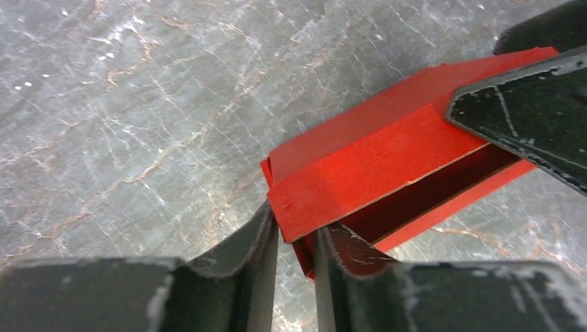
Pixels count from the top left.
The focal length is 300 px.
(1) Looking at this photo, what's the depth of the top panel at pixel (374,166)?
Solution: 4.3 inches
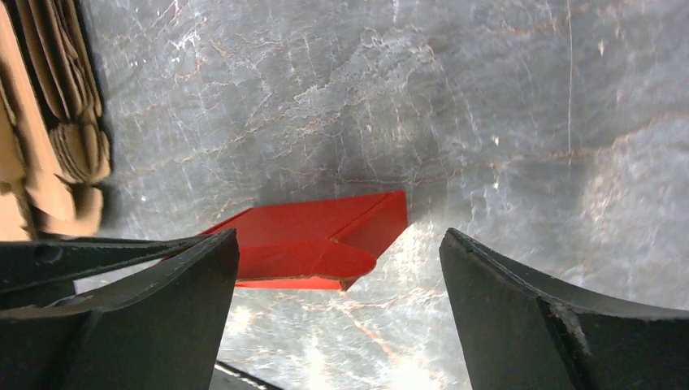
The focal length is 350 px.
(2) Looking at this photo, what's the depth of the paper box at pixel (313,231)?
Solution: 6.8 inches
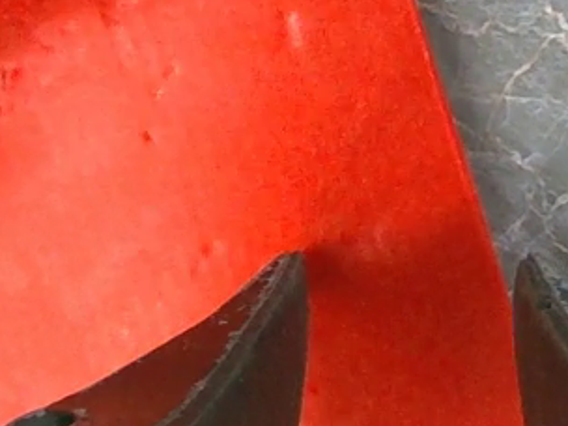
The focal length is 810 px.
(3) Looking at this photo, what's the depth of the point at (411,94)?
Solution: 5.9 inches
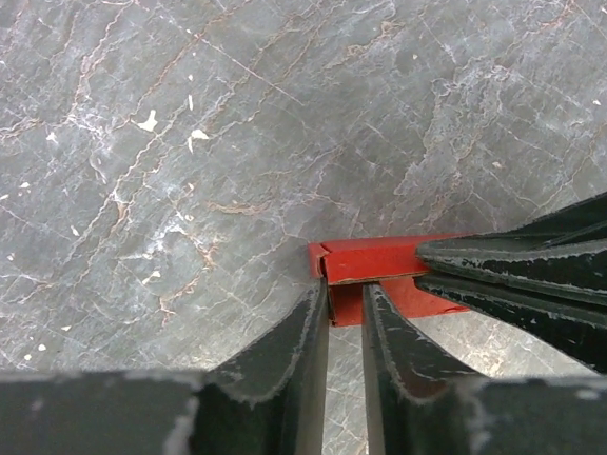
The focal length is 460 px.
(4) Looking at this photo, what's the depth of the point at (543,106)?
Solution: 9.6 inches
